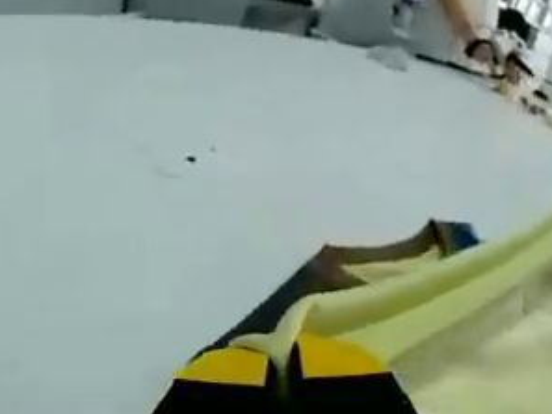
Query: Depth of the pale yellow garment at <484, 331> from the viewer?
Result: 21.1 centimetres
Query: Depth of pixel <285, 199> from the viewer?
Result: 33.2 centimetres
Query: Depth of the big white table at <39, 219> from the viewer?
Result: 23.3 centimetres
Query: Depth of pixel <138, 125> from the viewer?
Result: 37.3 centimetres
Query: Depth of pixel <394, 229> from the viewer?
Result: 33.4 centimetres
Query: Depth of pixel <331, 349> from the viewer?
Result: 9.9 centimetres
